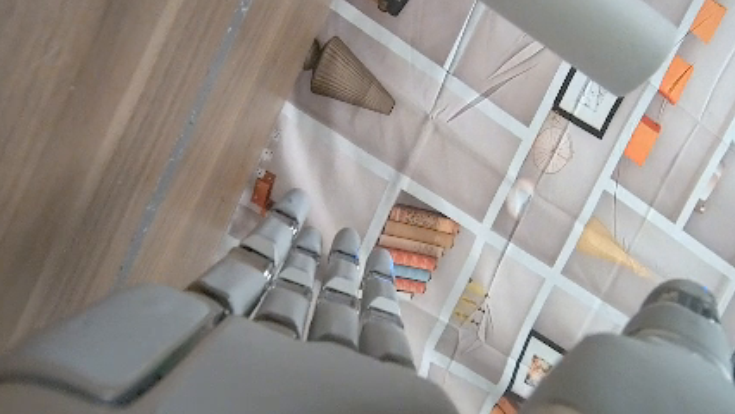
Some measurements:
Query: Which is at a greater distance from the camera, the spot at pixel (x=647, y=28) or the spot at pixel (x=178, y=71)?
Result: The spot at pixel (x=178, y=71).
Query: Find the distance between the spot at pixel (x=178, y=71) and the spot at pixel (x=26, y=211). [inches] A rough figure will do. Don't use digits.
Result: Four inches.
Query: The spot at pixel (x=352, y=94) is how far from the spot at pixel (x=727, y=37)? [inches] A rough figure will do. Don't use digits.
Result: Twenty-three inches.
